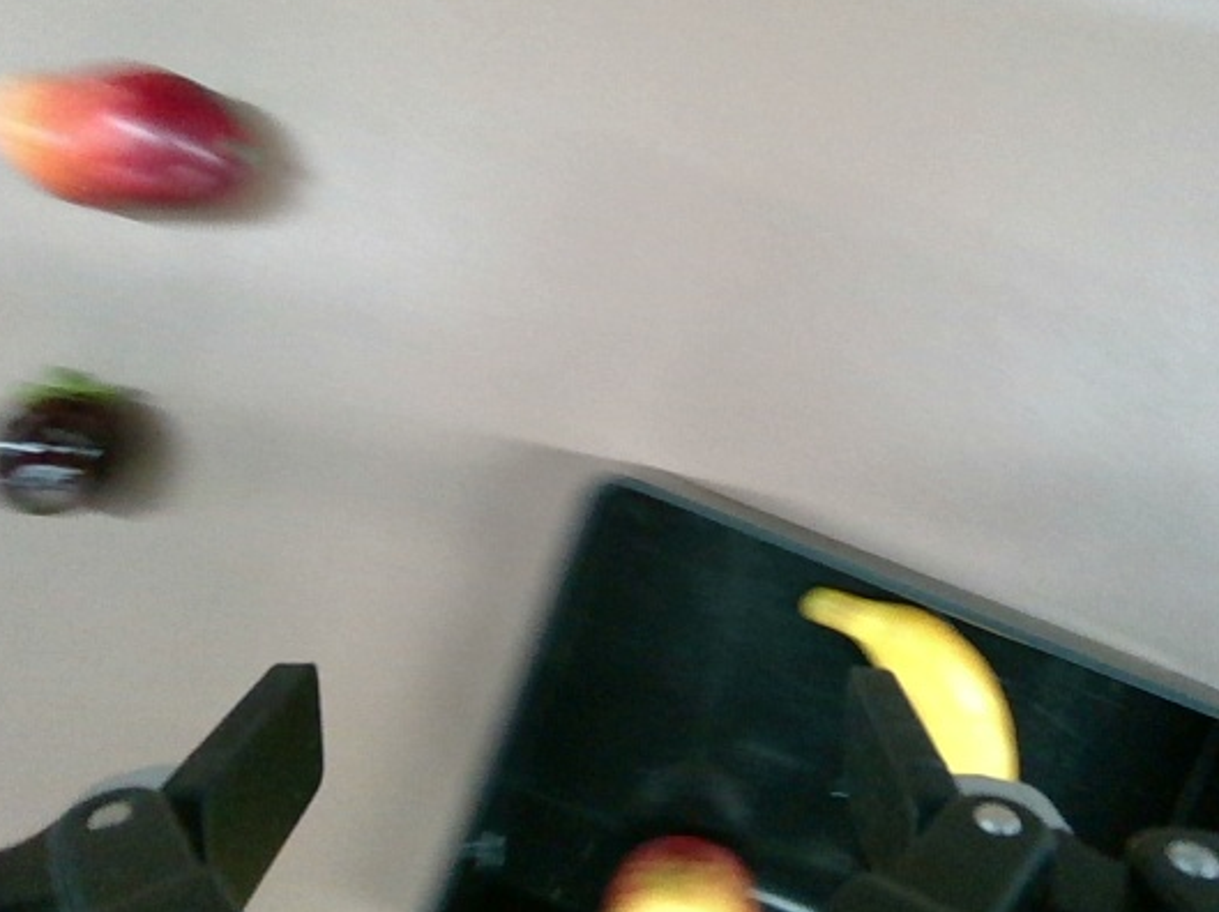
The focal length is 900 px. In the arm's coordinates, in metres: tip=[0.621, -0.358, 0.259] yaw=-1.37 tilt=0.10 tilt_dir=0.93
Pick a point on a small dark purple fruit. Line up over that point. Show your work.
Small dark purple fruit: pixel (49, 454)
Spot straight below the gripper: (657, 501)
Gap right in the picture ≈ -0.275 m
Gap up in the picture ≈ 0.029 m
Picture right, in the arm's axes = (cos(yaw), sin(yaw)) = (cos(-1.37), sin(-1.37)) = (0.199, -0.980)
Picture up, in the arm's axes = (-sin(yaw), cos(yaw)) = (0.980, 0.199)
Move = gap right · picture right + gap up · picture up = -0.275 · (0.199, -0.980) + 0.029 · (0.980, 0.199) = (-0.026, 0.275) m
Goal = tip + move = (0.621, -0.358) + (-0.026, 0.275) = (0.595, -0.083) m
Distance to move = √((-0.026)² + 0.275²) = 0.276 m
Lined up before the move (within 0.02 m)? 0.276 ≥ 0.02, so no
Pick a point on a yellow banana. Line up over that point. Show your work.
Yellow banana: pixel (957, 696)
Spot straight below the gripper: (657, 501)
Gap right in the picture ≈ 0.132 m
Gap up in the picture ≈ -0.081 m
Picture right, in the arm's axes = (cos(yaw), sin(yaw)) = (cos(-1.37), sin(-1.37)) = (0.199, -0.980)
Picture up, in the arm's axes = (-sin(yaw), cos(yaw)) = (0.980, 0.199)
Move = gap right · picture right + gap up · picture up = 0.132 · (0.199, -0.980) + (-0.081) · (0.980, 0.199) = (-0.053, -0.145) m
Goal = tip + move = (0.621, -0.358) + (-0.053, -0.145) = (0.568, -0.503) m
Distance to move = √((-0.053)² + (-0.145)²) = 0.154 m
Lined up before the move (within 0.02 m)? 0.154 ≥ 0.02, so no
